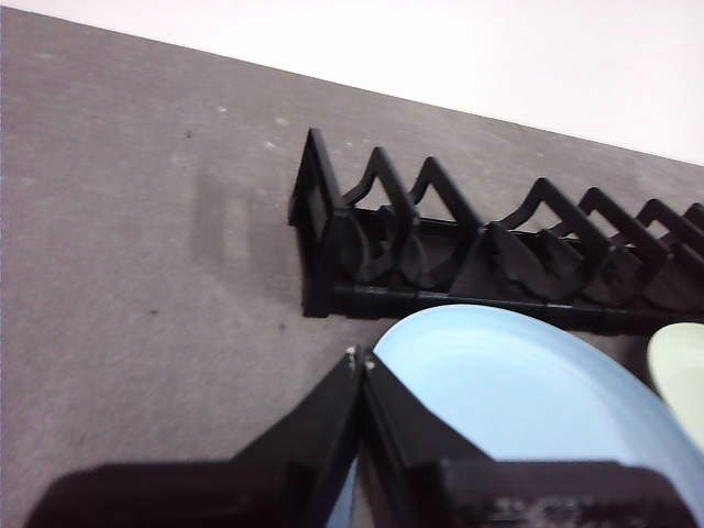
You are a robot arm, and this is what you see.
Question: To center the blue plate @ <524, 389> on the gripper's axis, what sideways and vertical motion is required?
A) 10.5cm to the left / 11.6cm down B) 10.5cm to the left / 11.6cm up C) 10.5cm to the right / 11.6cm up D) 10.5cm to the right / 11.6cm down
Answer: D) 10.5cm to the right / 11.6cm down

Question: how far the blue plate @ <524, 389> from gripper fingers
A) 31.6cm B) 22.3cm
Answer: B) 22.3cm

